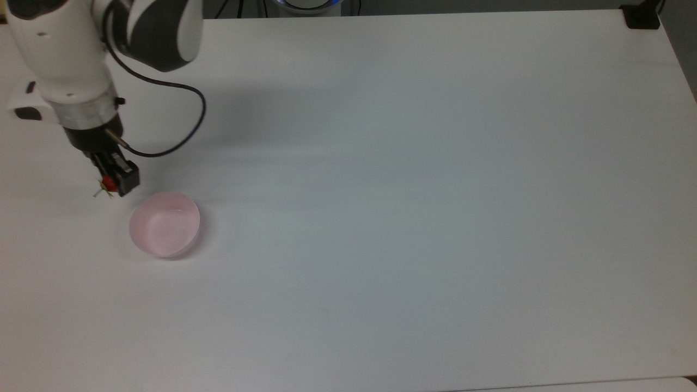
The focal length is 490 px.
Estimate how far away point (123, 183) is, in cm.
72.8
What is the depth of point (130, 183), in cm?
75.3
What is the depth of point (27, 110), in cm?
61.6
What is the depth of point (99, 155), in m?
0.713
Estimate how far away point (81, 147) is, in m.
0.676
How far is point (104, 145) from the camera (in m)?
0.684
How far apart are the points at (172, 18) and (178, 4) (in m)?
0.021
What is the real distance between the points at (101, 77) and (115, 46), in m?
0.043
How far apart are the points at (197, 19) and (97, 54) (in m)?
0.127
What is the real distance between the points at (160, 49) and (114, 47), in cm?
7.1
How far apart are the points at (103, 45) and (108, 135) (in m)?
0.124
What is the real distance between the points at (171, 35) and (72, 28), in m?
0.105
